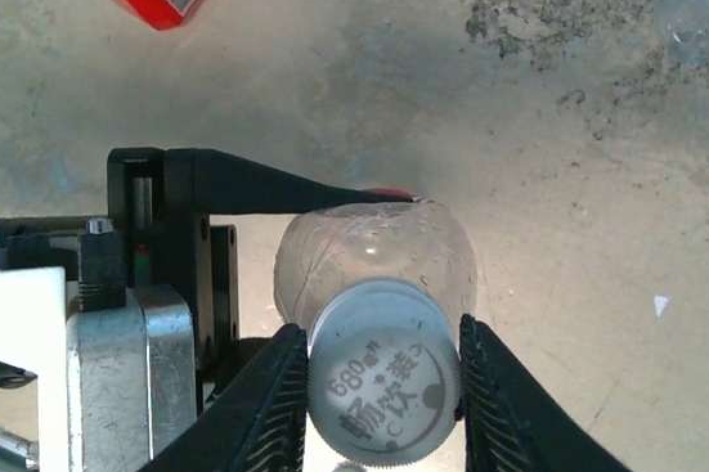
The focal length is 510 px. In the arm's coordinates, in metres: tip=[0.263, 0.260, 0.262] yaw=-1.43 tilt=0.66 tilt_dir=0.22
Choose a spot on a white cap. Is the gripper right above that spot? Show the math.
White cap: pixel (385, 374)
Spot straight below the gripper: (383, 349)
Gap right in the picture ≈ 0.000 m
Gap up in the picture ≈ -0.004 m
Picture right, in the arm's axes = (cos(yaw), sin(yaw)) = (cos(-1.43), sin(-1.43)) = (0.140, -0.990)
Picture up, in the arm's axes = (-sin(yaw), cos(yaw)) = (0.990, 0.140)
Move = gap right · picture right + gap up · picture up = 0.000 · (0.140, -0.990) + (-0.004) · (0.990, 0.140) = (-0.004, -0.001) m
Goal = tip + move = (0.263, 0.260) + (-0.004, -0.001) = (0.259, 0.259) m
Length of the move = √((-0.004)² + (-0.001)²) = 0.004 m
Lined up (within 0.02 m)? 0.004 < 0.02, so yes
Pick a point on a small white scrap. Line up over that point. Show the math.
Small white scrap: pixel (660, 300)
Spot straight below the gripper: (383, 349)
Gap right in the picture ≈ 0.168 m
Gap up in the picture ≈ -0.008 m (as if seen from straight overhead; perspective puts the point's pixel above the landing spot)
Picture right, in the arm's axes = (cos(yaw), sin(yaw)) = (cos(-1.43), sin(-1.43)) = (0.140, -0.990)
Picture up, in the arm's axes = (-sin(yaw), cos(yaw)) = (0.990, 0.140)
Move = gap right · picture right + gap up · picture up = 0.168 · (0.140, -0.990) + (-0.008) · (0.990, 0.140) = (0.016, -0.167) m
Goal = tip + move = (0.263, 0.260) + (0.016, -0.167) = (0.279, 0.093) m
Length of the move = √(0.016² + (-0.167)²) = 0.168 m
Already lined up (within 0.02 m)? 0.168 ≥ 0.02, so no
